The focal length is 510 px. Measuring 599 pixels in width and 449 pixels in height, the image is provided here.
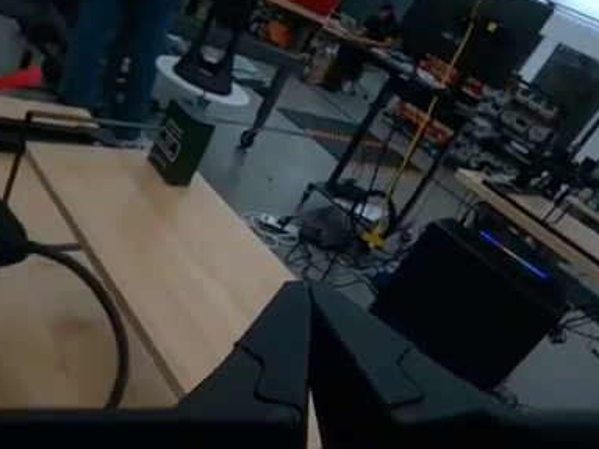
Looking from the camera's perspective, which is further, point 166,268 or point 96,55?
point 96,55

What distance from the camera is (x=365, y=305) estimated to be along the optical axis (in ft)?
8.018

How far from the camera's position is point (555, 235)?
86.77 inches

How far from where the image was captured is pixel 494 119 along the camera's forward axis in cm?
277.6

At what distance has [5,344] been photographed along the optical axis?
0.467 m

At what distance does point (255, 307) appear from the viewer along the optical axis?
44.9cm

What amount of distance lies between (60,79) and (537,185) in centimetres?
253.0

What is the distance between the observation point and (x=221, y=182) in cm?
282.7

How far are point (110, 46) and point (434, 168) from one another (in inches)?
73.30

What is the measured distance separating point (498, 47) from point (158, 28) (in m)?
1.622

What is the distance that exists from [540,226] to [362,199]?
972 mm

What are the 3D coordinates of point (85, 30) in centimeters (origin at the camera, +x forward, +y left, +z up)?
(237.0, 104.1, 94.2)

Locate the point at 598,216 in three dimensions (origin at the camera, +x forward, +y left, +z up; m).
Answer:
(2.282, -1.273, 0.035)

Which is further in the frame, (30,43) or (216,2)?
(30,43)

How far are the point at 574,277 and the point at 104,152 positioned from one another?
2401 millimetres

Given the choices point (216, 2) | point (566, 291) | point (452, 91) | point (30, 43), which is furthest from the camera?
point (30, 43)

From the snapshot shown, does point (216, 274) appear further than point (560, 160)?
No

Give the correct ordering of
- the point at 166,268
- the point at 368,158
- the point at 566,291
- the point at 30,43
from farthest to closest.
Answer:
1. the point at 368,158
2. the point at 30,43
3. the point at 566,291
4. the point at 166,268

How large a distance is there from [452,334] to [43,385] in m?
1.930

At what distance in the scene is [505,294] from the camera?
6.614 feet

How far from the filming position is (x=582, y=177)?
2.423 meters

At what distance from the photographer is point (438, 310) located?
2.179 meters

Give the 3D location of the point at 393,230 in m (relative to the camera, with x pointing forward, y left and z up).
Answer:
(2.759, -0.490, -0.032)
